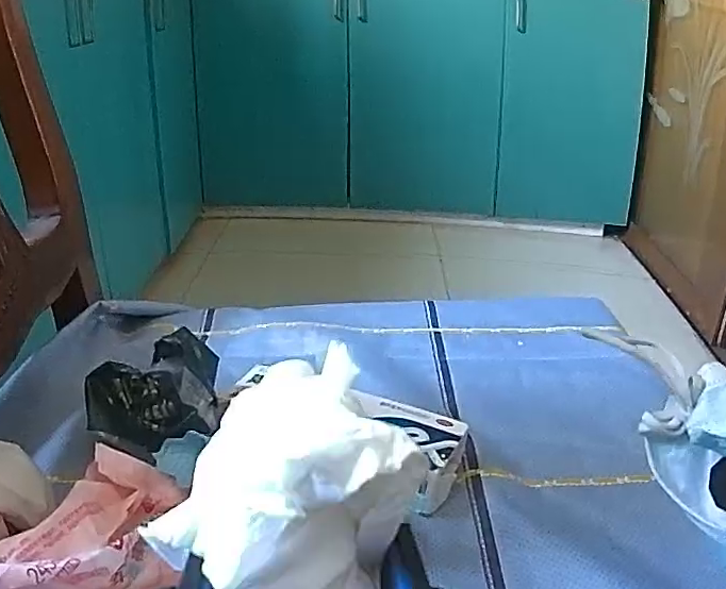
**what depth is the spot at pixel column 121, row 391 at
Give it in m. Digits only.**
0.32

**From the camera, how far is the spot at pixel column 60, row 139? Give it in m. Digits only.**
0.41

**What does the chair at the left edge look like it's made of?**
Dark brown wood

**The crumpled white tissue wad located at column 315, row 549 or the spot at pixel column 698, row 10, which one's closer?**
crumpled white tissue wad located at column 315, row 549

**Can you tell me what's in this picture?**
A blue surface with dark stripes holds a crumpled white item, a black bag, a pinkish printed bag and a small box, with teal cupboards and a tiled floor behind and part of a wooden chair at left.

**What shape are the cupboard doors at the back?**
They are flat, upright rectangles.

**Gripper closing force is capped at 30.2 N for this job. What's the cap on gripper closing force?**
30.2 N

